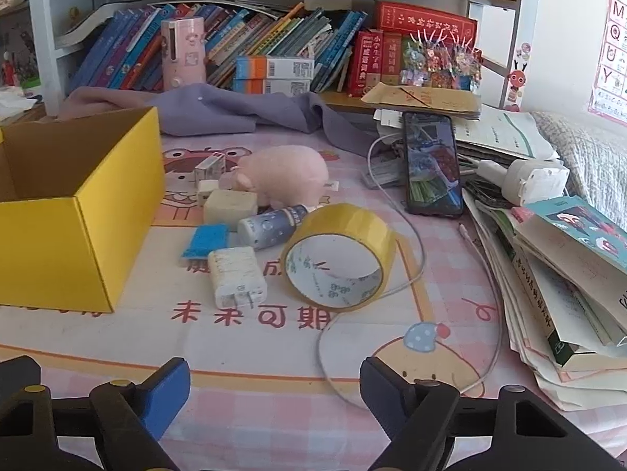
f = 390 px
If the goal is to get the blue packet at (204,242) nearer the photo's vertical midline, should I tap its right or left side?
left
If y coordinates were measured upward from the bottom edge of the photo, which of the cream block at (230,205) or the white charger would have the larger y?
the cream block
Would the left-right distance between the small bottle at (271,226) and the phone start shrinking if the small bottle at (271,226) rolled toward the left of the picture?
no
Which side edge of the frame is the phone farthest from: right or left?
left
